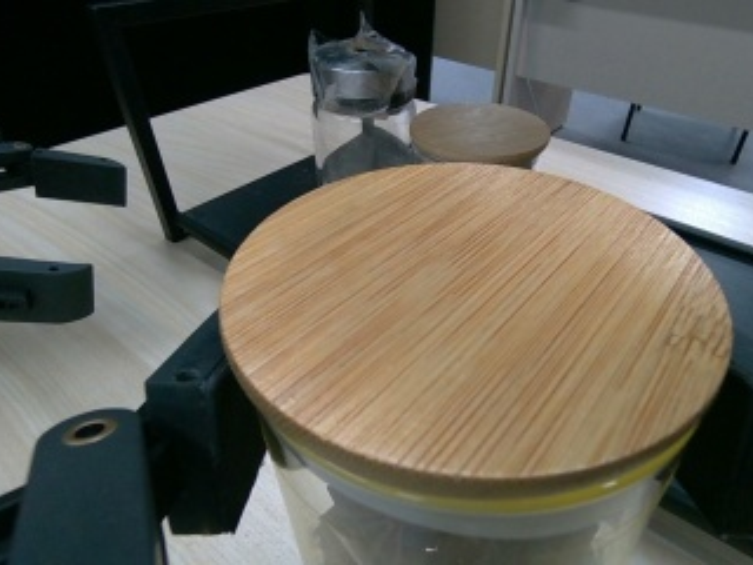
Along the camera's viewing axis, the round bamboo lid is 0.056 meters out.
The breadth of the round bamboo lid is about 0.055 meters.
